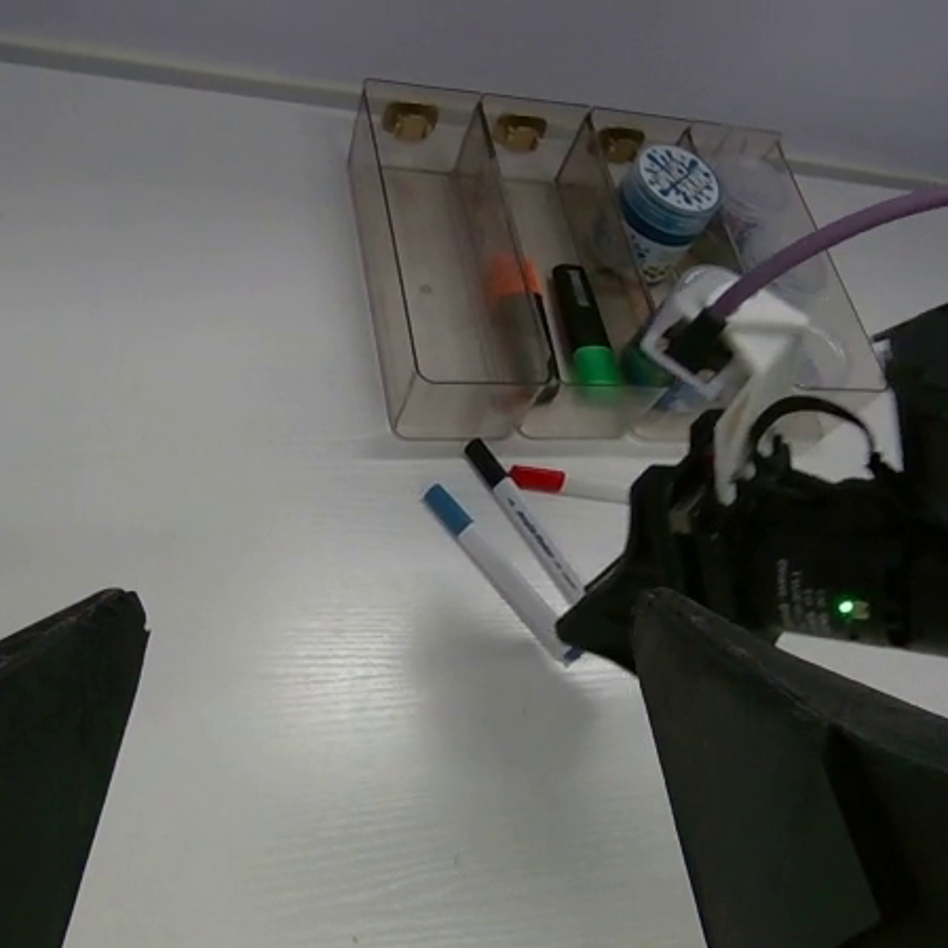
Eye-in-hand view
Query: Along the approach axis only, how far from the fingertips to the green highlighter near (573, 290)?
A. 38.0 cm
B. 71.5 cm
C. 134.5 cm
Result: A. 38.0 cm
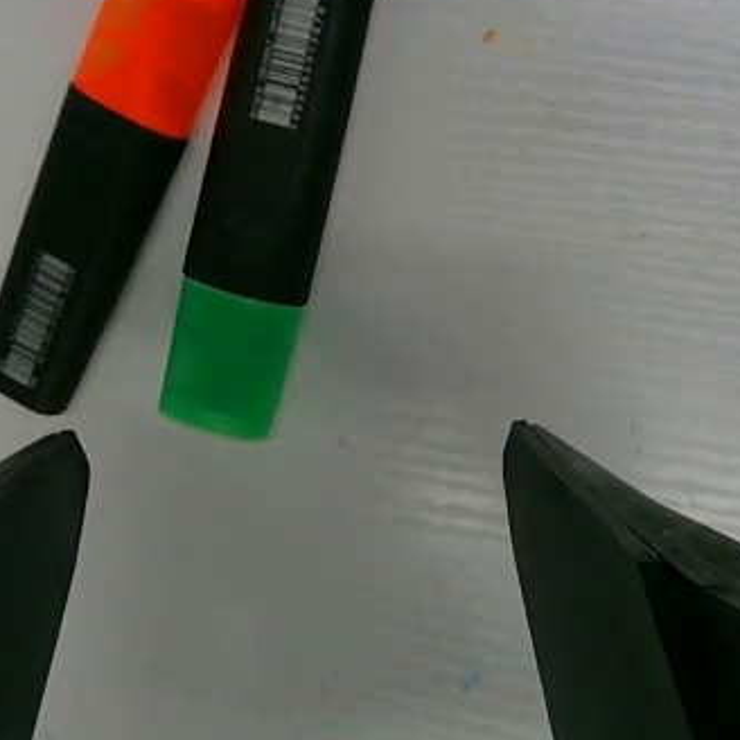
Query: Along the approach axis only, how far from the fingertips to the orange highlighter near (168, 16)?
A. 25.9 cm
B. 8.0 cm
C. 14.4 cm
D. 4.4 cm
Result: B. 8.0 cm
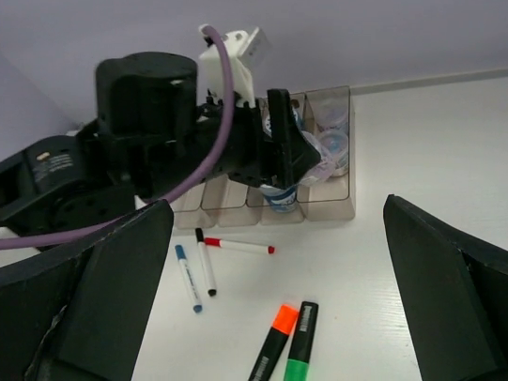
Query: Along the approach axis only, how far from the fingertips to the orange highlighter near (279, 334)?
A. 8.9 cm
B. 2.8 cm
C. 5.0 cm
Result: C. 5.0 cm
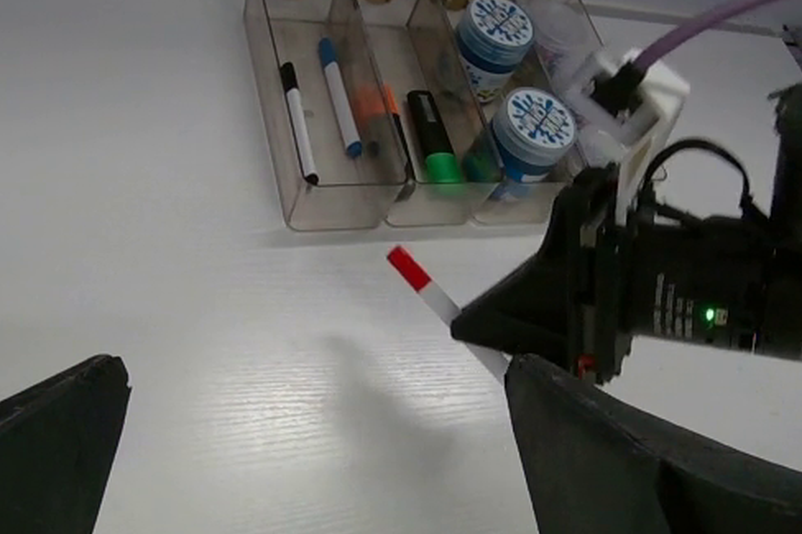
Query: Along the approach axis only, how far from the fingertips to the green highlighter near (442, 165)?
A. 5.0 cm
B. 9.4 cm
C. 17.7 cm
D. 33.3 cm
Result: D. 33.3 cm
